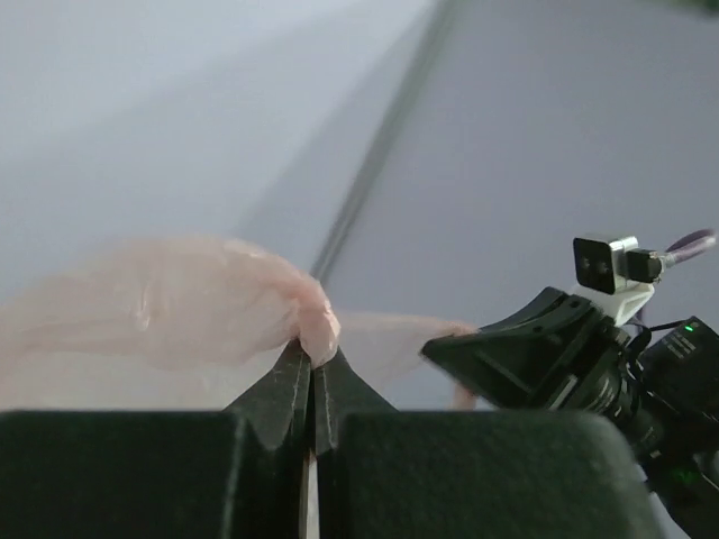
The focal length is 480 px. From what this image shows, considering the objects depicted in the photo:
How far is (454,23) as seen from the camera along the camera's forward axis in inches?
37.17

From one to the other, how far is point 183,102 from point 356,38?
0.338 m

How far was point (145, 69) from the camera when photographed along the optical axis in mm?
575

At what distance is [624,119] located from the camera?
0.794m

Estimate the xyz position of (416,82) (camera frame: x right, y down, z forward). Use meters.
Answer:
(0.112, -0.376, 0.984)

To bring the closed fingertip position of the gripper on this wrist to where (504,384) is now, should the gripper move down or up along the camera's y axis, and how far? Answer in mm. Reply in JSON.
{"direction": "down", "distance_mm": 61}

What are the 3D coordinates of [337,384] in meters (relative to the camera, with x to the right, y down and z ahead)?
(-0.005, 0.023, 0.097)

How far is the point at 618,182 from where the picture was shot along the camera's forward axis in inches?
31.34

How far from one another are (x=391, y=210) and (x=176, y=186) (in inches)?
18.05

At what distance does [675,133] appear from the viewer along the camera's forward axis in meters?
0.758

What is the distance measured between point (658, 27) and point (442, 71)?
1.145 feet

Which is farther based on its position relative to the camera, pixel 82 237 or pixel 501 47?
pixel 501 47

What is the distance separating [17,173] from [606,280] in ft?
1.970

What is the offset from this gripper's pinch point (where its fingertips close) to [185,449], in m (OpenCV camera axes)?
(0.002, -0.008, -0.117)

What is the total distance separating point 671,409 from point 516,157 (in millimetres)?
593

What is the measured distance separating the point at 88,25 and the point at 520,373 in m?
0.554

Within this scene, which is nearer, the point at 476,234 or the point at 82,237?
the point at 82,237

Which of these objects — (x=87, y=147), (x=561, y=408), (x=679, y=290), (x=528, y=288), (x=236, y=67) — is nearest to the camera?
(x=561, y=408)

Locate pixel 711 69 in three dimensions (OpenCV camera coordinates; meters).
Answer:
(0.507, -0.290, 0.736)

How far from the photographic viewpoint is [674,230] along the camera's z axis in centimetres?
75.7

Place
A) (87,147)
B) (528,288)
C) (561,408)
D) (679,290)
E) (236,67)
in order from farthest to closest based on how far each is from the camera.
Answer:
(528,288)
(679,290)
(236,67)
(87,147)
(561,408)

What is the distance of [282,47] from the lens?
28.02 inches

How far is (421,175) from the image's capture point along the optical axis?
0.973 meters

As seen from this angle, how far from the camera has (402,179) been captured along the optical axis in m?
0.995

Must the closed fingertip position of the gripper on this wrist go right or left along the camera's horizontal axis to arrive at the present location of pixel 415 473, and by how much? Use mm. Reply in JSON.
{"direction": "right", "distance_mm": 17}

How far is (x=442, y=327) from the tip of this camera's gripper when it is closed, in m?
0.224

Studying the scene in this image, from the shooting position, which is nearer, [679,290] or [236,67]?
[236,67]
